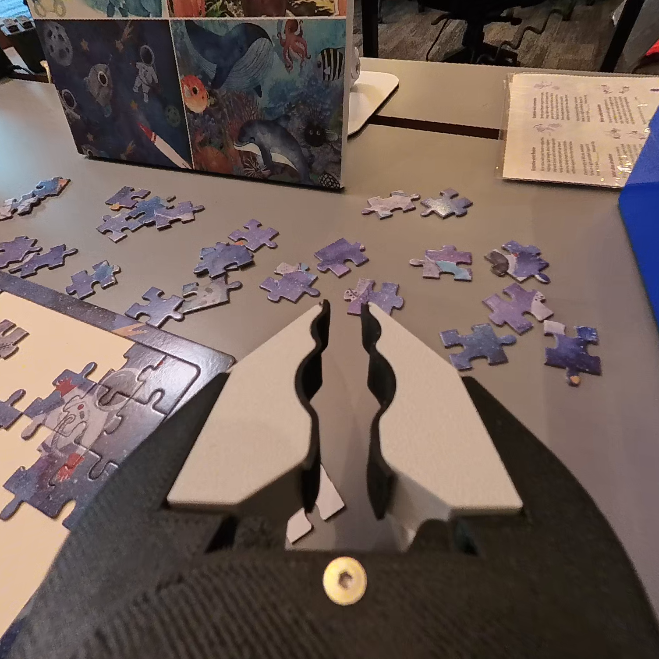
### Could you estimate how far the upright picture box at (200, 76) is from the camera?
303 millimeters

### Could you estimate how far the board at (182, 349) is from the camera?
223 millimeters

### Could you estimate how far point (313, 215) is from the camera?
290 millimeters

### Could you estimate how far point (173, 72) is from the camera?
311 millimeters

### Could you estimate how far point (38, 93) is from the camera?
541 millimeters

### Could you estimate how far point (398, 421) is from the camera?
79 millimeters

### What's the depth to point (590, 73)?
382 millimeters

